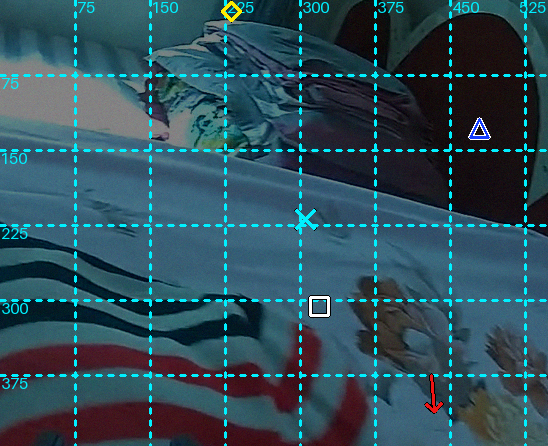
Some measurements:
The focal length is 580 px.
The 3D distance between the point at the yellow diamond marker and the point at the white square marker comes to one hundred sixty-one centimetres.
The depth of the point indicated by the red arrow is forty-one centimetres.
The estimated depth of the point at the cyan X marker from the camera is fifty-seven centimetres.
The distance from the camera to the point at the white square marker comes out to forty-six centimetres.
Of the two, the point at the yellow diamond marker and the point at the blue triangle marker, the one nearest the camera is the point at the blue triangle marker.
